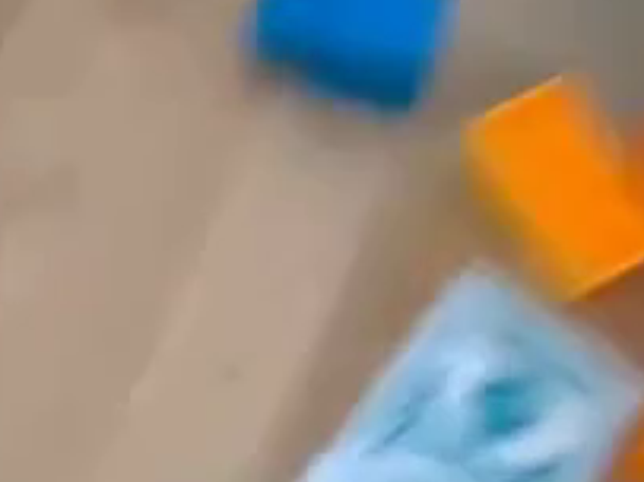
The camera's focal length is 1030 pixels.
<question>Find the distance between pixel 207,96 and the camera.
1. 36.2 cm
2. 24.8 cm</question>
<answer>1</answer>
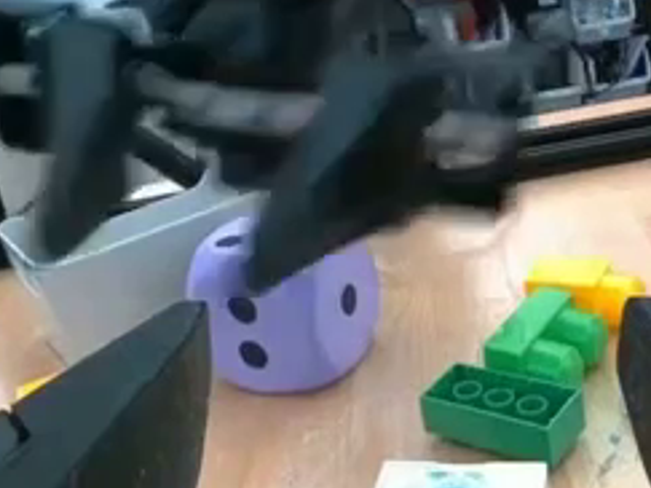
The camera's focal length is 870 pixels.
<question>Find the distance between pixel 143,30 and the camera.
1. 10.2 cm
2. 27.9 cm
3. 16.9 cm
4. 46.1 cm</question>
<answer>2</answer>
